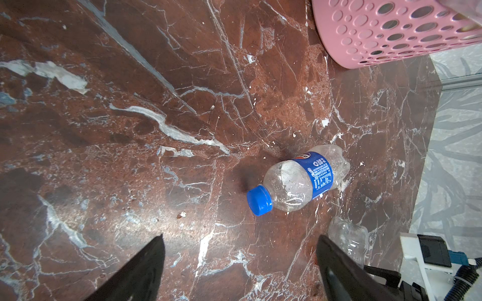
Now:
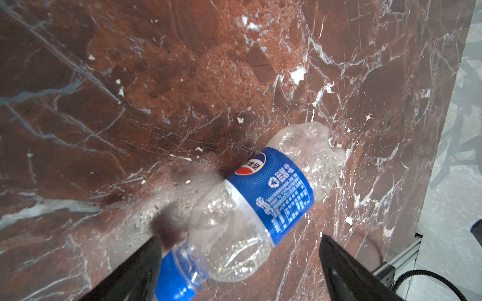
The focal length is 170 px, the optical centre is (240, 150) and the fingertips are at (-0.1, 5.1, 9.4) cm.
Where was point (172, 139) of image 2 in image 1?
[265, 132]
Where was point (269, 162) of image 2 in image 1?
[312, 156]
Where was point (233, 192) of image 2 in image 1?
[295, 163]
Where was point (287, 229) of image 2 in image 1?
[319, 189]
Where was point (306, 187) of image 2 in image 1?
[330, 171]
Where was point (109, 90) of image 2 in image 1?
[251, 101]
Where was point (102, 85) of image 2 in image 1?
[249, 98]
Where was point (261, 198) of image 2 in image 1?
[310, 168]
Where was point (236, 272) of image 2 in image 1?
[294, 200]
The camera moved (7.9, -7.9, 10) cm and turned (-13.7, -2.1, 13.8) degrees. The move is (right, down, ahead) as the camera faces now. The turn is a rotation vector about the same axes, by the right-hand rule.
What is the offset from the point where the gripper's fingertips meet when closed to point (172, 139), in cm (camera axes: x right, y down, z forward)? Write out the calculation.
Match in image 1: (265, 132)
Lens distortion: small
Without the rotation = (265, 132) rotated by (13.7, 2.1, -13.8) degrees = (263, 82)
Disparity in x = 263 - 172 = 91 px
Pixels from centre = 263 - 240 = 23 px
Depth = (focal length * move right - pixels from centre * move ahead) / disparity = (170 * 7.9 - 23 * 10) / 91 = (1343 - 230) / 91 = 1113 / 91 = 12.2 cm
Right of the camera = (x - centre x) * depth / focal length = (172 - 240) * 12.2 / 170 = -4.9 cm
Down from the camera = (y - centre y) * depth / focal length = (139 - 150) * 12.2 / 170 = -0.8 cm
From the fingertips = (right, down, depth) - fingertips = (-4.9, -0.8, 12.2) - (-0.1, 5.1, 9.4) = (-4.8, -5.9, 2.8) cm
Between the fingers? no
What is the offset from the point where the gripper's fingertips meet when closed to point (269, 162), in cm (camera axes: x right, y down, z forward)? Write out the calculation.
Match in image 1: (312, 156)
Lens distortion: small
Without the rotation = (312, 156) rotated by (13.7, 2.1, -13.8) degrees = (316, 96)
Disparity in y = 96 - 162 = -66 px
Pixels from centre = 96 - 150 = -54 px
Depth = (focal length * move down - pixels from centre * move ahead) / disparity = (170 * (-7.9) - (-54) * 10) / (-66) = (-1343 - (-540)) / (-66) = -803 / (-66) = 12.2 cm
Right of the camera = (x - centre x) * depth / focal length = (269 - 240) * 12.2 / 170 = 2.1 cm
Down from the camera = (y - centre y) * depth / focal length = (162 - 150) * 12.2 / 170 = 0.9 cm
From the fingertips = (right, down, depth) - fingertips = (2.1, 0.9, 12.2) - (-0.1, 5.1, 9.4) = (2.2, -4.2, 2.8) cm
Between the fingers? no
